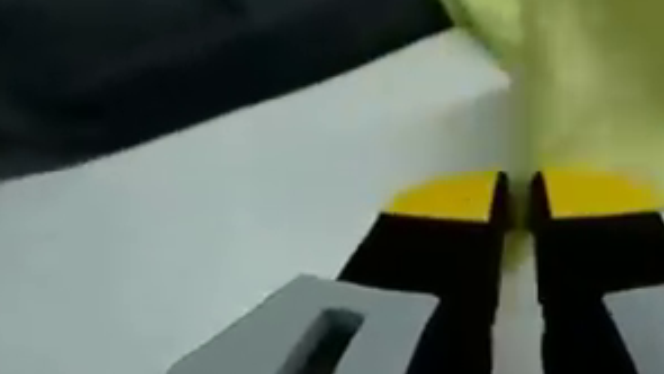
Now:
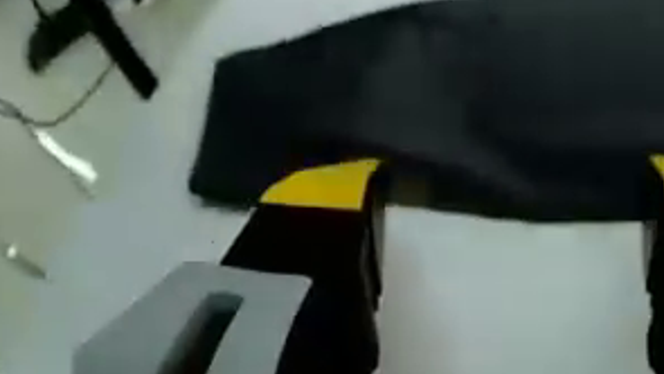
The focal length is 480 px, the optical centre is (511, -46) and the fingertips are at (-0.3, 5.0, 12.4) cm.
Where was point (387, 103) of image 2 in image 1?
out of view
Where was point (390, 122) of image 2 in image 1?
out of view
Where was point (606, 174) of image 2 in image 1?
[103, 112]
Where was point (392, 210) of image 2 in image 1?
out of view
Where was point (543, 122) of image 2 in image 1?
[56, 79]
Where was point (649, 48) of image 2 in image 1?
out of view
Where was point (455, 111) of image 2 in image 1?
[0, 85]
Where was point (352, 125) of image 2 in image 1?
out of view
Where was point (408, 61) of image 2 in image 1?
out of view
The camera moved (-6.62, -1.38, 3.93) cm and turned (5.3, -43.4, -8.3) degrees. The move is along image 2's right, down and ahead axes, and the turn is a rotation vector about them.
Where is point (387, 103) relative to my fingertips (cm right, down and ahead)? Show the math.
In image 1: out of view, so can't triangulate
Estimated depth ≈ 17.8 cm
Right of the camera ≈ -4.9 cm
Down from the camera ≈ 5.8 cm
Offset = (right, down, depth) − fingertips = (-4.9, 5.8, 17.8) − (-0.3, 5.0, 12.4) = (-4.6, 0.8, 5.4) cm
Is that point where the fingertips would close? no
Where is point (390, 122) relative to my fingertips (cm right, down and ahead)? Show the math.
In image 1: out of view, so can't triangulate
Estimated depth ≈ 17.0 cm
Right of the camera ≈ -4.6 cm
Down from the camera ≈ 6.3 cm
Offset = (right, down, depth) − fingertips = (-4.6, 6.3, 17.0) − (-0.3, 5.0, 12.4) = (-4.3, 1.3, 4.6) cm
Is that point where the fingertips would close? no
